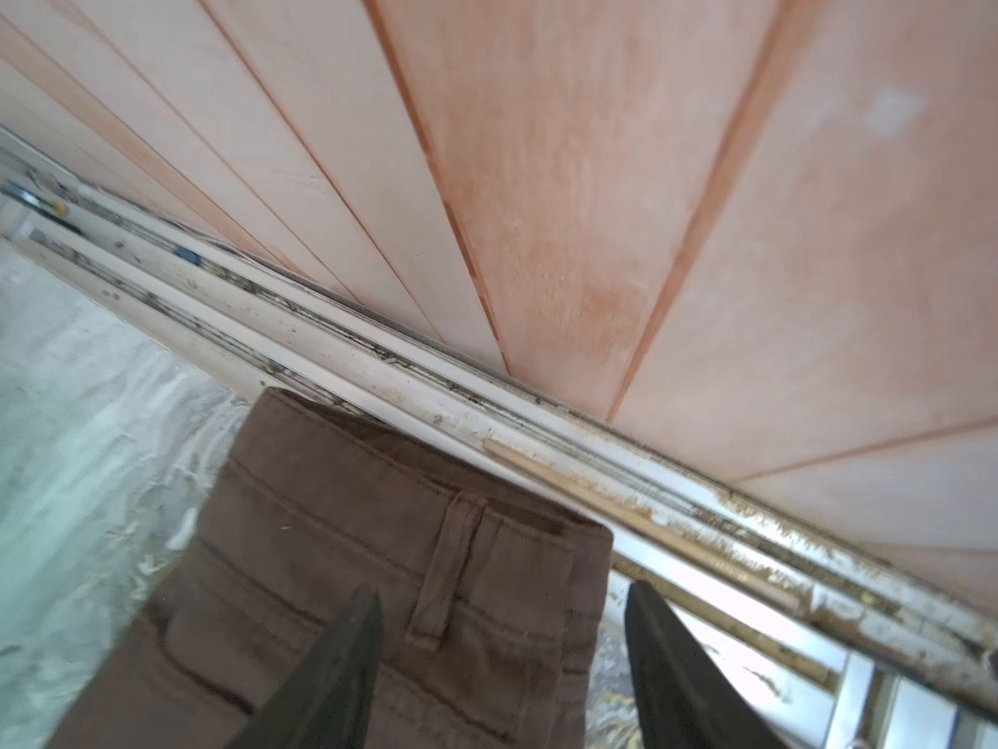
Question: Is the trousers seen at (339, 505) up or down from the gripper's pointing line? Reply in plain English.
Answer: For pointing at the trousers seen at (339, 505), the required vertical shift in the tool frame is down.

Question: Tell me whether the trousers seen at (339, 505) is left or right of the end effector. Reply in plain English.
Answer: In the photo, the trousers are found to the left of the gripper.

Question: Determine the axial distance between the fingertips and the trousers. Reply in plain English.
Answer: Projected onto the approach axis, the distance from the fingertips to the trousers comes to 65 millimetres.

